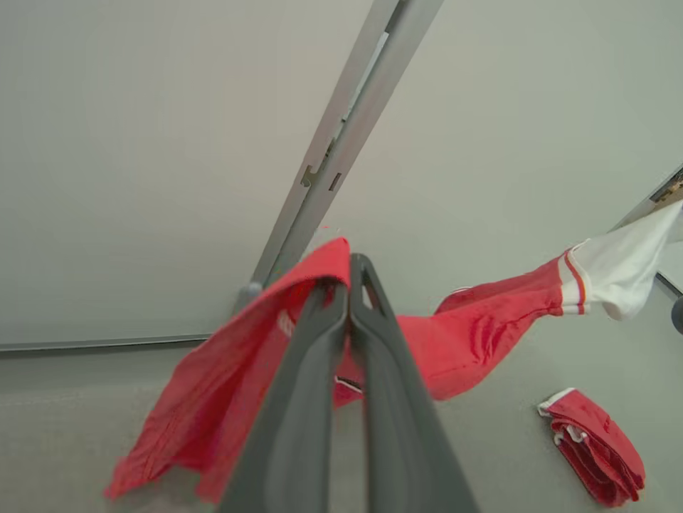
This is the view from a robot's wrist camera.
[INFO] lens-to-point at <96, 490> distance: 26.2 cm
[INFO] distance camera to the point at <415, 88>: 46.6 cm
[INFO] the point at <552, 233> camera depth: 86.4 cm
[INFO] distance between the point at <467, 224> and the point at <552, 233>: 30.7 cm
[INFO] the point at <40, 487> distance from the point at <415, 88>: 56.1 cm
